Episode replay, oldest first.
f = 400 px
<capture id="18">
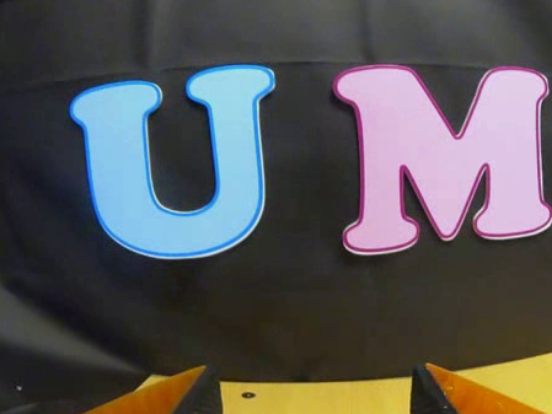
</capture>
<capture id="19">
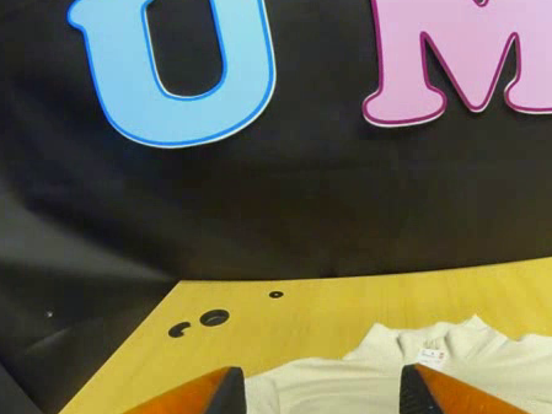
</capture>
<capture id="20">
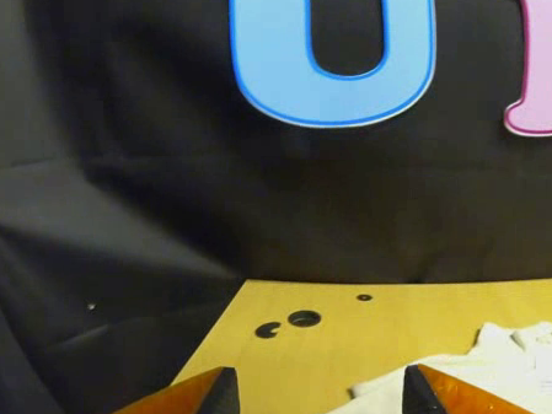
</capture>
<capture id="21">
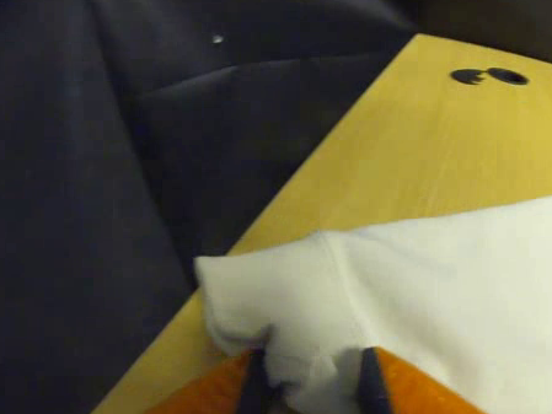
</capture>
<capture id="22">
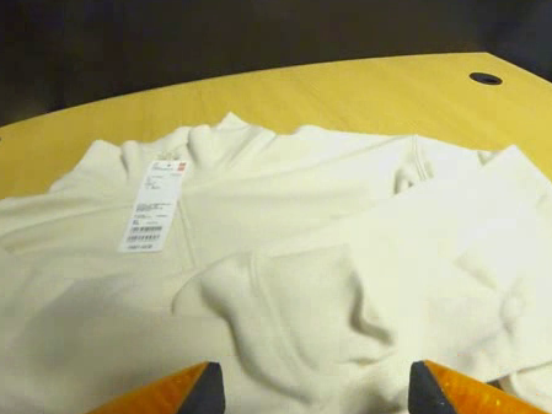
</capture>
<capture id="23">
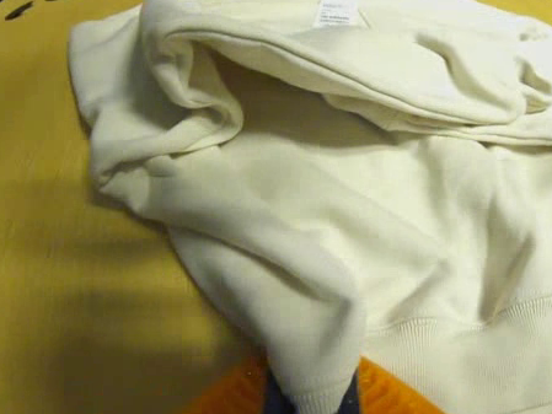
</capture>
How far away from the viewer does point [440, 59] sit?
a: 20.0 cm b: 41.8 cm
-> a
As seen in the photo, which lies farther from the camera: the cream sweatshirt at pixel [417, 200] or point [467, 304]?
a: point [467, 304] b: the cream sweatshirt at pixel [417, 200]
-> b
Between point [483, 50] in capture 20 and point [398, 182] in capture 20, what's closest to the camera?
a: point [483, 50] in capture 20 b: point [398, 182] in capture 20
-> a
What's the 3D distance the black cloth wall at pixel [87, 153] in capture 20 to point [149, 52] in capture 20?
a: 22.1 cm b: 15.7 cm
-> a
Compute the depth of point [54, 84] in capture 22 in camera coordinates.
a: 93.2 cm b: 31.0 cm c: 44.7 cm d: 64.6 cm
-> c
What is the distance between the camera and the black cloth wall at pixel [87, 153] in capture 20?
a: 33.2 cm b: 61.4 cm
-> b
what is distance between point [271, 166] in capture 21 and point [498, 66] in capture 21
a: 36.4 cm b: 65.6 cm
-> a
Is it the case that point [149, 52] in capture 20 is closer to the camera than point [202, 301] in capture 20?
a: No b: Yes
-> b
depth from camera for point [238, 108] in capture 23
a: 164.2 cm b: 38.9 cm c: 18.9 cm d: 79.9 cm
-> c
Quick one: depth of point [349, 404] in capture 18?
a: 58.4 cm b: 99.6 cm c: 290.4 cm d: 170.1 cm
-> a
